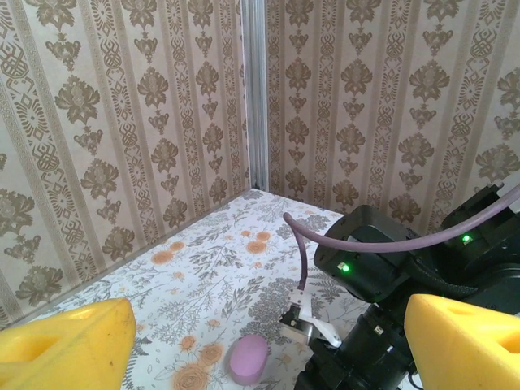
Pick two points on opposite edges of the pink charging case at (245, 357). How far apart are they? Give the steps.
Actual span ≈ 4.7 cm
Edge pixels: (229, 352), (265, 364)
Apparent span = √((265 − 229)² + (364 − 352)²) = 38 px
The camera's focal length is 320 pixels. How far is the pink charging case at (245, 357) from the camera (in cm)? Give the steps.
Distance = focal length × actual span / apparent span = 320 × 4.7 / 38 = 39.6 cm
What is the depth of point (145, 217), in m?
0.655
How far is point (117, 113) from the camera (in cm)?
55.2
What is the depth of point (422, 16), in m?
0.556
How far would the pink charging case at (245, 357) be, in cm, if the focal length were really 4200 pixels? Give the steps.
Distance = focal length × actual span / apparent span = 4200 × 4.7 / 38 = 519.5 cm
